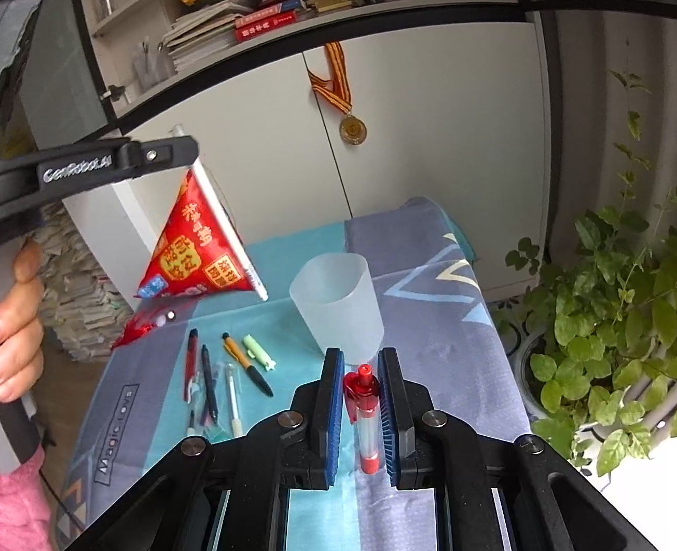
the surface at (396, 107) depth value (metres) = 0.598
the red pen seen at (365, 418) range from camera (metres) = 0.120
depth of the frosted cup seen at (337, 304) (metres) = 0.261
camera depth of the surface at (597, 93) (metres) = 0.419
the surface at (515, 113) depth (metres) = 0.581
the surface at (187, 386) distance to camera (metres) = 0.352
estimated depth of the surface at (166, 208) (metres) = 0.745
